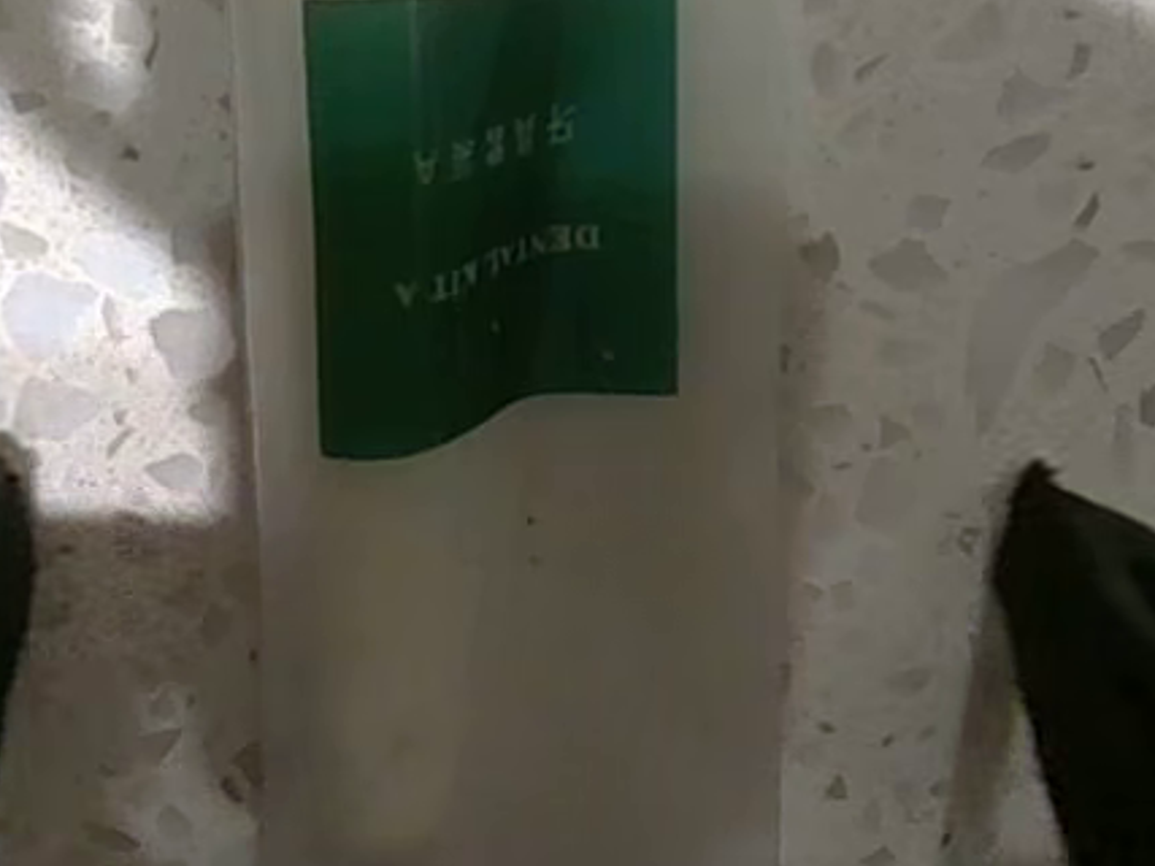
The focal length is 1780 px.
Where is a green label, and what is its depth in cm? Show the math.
Position in the image: (496, 217)
Edge pixels: (314, 216), (673, 202)
Span in the image = sqrt((673 - 314)^2 + (216 - 202)^2) = 359 px
True span: about 2.4 cm
Depth = focal length * true span / span in the image = 1780 * 2.4 / 359 = 11.9 cm
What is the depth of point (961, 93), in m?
0.116
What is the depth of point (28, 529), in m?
0.127
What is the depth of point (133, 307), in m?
0.123
